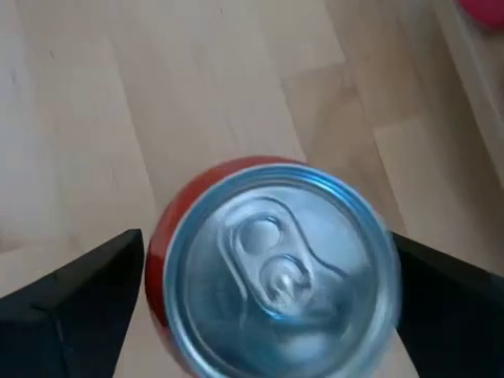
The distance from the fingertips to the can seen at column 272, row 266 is 1.1 inches.
